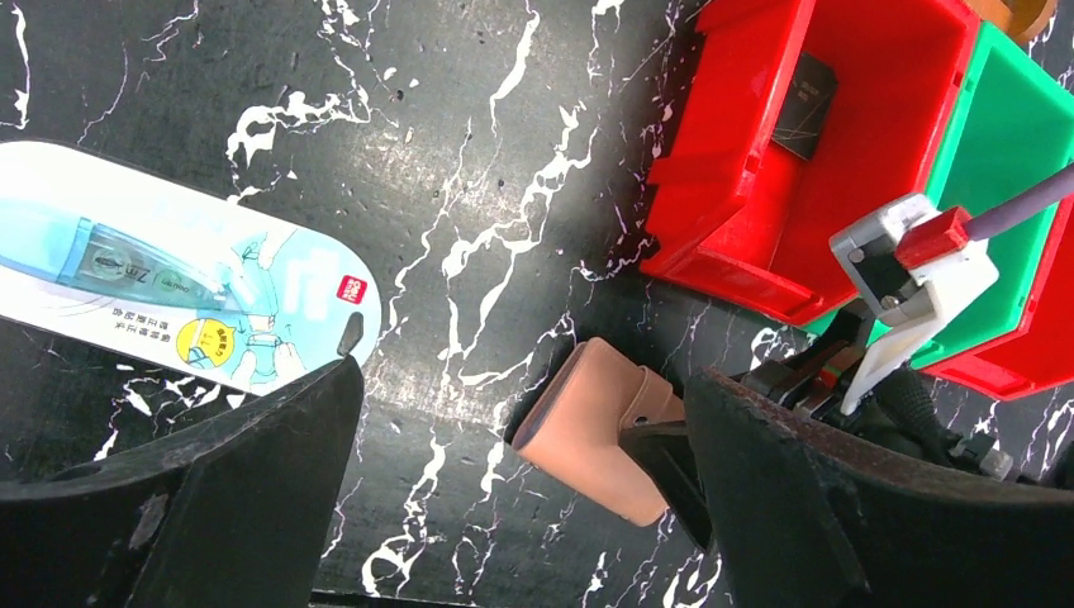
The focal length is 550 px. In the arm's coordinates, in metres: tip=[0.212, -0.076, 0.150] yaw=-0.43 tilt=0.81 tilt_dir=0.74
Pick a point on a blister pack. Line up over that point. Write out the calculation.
Blister pack: at (165, 291)
Spot straight below the gripper: (416, 307)
Error right in the image: about -0.105 m
Error up in the image: about 0.013 m
Image right, in the arm's axes = (cos(yaw), sin(yaw)) = (cos(-0.43), sin(-0.43)) = (0.909, -0.417)
Image up, in the arm's axes = (-sin(yaw), cos(yaw)) = (0.417, 0.909)
Move = error right * image right + error up * image up = -0.105 * (0.909, -0.417) + 0.013 * (0.417, 0.909) = (-0.090, 0.056) m
Target = tip + move = (0.212, -0.076) + (-0.090, 0.056) = (0.122, -0.020) m
Distance to move = sqrt((-0.090)^2 + 0.056^2) = 0.106 m
Lined up to begin with (within 0.02 m)? 0.106 >= 0.02, so no
